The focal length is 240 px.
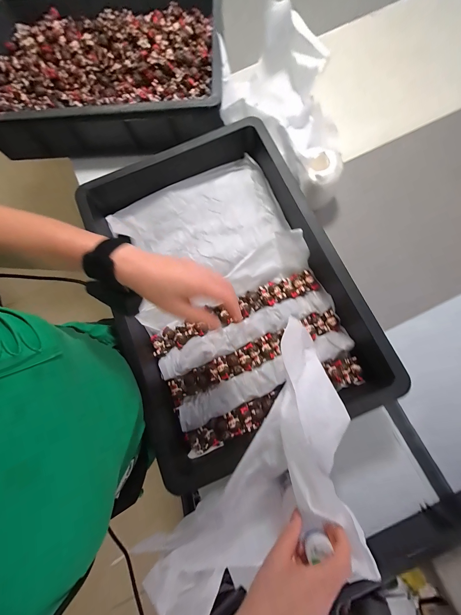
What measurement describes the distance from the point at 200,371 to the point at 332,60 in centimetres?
82.8

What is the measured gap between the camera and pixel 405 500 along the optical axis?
447 millimetres

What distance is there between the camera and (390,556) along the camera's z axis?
0.38 meters

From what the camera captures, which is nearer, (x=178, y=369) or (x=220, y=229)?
(x=178, y=369)

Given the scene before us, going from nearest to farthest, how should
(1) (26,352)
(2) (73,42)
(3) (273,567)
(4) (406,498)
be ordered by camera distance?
(1) (26,352) < (3) (273,567) < (4) (406,498) < (2) (73,42)

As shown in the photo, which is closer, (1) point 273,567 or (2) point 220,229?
(1) point 273,567

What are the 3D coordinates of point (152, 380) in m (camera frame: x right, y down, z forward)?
(-0.153, 0.144, 0.478)

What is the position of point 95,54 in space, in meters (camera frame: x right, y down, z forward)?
(-0.347, -0.650, 0.625)

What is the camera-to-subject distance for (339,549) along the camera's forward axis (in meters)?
0.28

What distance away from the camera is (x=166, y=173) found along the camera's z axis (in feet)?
1.71

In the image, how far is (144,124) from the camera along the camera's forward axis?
1.813ft

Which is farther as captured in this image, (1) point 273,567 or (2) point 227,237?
(2) point 227,237

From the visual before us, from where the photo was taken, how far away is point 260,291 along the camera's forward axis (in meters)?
0.50

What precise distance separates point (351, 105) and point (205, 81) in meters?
0.37

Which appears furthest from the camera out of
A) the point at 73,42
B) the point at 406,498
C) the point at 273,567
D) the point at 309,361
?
the point at 73,42

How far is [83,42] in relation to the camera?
620 millimetres

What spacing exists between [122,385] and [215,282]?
18.4 centimetres

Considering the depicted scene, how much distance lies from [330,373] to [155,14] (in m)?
0.94

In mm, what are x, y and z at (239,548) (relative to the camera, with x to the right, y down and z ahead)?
(15, 398, 401)

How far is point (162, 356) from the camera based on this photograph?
0.49 m

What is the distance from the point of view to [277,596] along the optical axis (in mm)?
259

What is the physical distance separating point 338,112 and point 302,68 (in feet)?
0.52

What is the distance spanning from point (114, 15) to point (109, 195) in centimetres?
52.0
